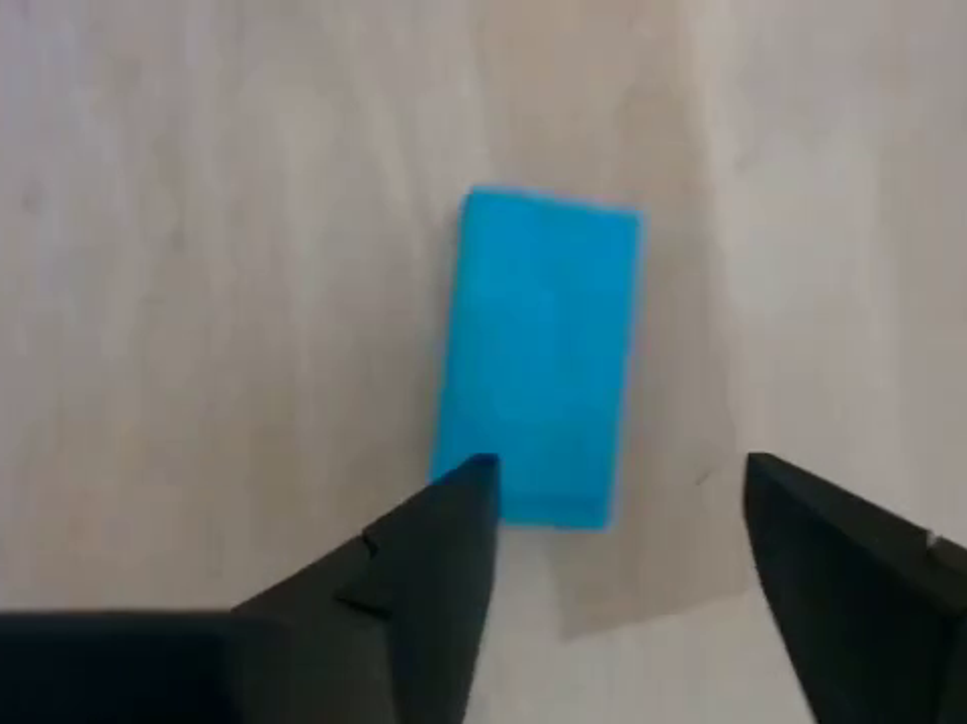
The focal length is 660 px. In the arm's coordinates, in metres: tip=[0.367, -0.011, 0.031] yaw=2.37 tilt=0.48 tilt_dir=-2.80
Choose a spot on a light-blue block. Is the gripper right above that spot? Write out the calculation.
Light-blue block: at (539, 354)
Going straight down, the gripper lands at: (591, 469)
Offset right in the picture ≈ -0.010 m
Offset up in the picture ≈ 0.022 m
Picture right, in the arm's axes = (cos(yaw), sin(yaw)) = (cos(2.37), sin(2.37)) = (-0.717, 0.697)
Picture up, in the arm's axes = (-sin(yaw), cos(yaw)) = (-0.697, -0.717)
Move = offset right * picture right + offset up * picture up = -0.010 * (-0.717, 0.697) + 0.022 * (-0.697, -0.717) = (-0.008, -0.023) m
Goal = tip + move = (0.367, -0.011) + (-0.008, -0.023) = (0.359, -0.034) m
Length of the move = sqrt((-0.008)^2 + (-0.023)^2) = 0.024 m
Lined up (within 0.02 m)? 0.024 >= 0.02, so no
